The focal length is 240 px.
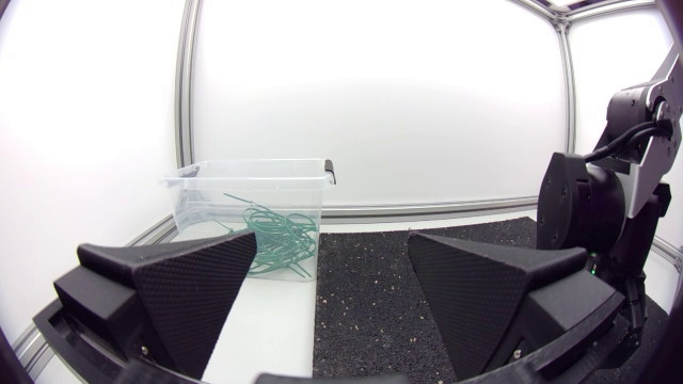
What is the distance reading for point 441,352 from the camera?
0.631 feet

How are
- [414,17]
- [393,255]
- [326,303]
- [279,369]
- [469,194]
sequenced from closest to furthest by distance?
1. [279,369]
2. [326,303]
3. [393,255]
4. [414,17]
5. [469,194]

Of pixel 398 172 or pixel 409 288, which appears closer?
pixel 409 288

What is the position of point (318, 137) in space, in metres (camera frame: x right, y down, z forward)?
(-0.032, -0.094, 0.608)

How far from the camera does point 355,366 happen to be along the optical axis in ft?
0.621

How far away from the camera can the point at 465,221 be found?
23.13 inches

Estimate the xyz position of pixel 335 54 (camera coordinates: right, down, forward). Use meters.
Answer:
(0.011, -0.304, 0.565)

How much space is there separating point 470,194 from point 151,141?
0.878m

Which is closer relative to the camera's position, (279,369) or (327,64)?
(279,369)

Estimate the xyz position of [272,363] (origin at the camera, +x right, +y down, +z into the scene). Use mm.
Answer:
(-64, 207, 200)

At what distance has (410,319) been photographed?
25.5 centimetres

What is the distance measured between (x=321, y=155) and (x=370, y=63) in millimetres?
272

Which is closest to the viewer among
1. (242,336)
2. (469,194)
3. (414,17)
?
(242,336)

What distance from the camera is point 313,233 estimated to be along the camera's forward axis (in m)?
0.341

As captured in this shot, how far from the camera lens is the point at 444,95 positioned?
59.2 cm

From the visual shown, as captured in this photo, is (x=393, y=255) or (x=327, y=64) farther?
(x=327, y=64)

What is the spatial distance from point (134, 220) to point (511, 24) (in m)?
1.221

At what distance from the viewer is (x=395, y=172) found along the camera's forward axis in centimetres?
63.2

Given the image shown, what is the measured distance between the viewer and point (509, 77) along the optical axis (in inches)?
22.85

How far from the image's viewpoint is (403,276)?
1.146 ft

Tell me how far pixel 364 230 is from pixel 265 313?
33.0 cm

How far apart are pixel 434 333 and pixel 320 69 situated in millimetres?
592

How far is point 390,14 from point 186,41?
0.561 m
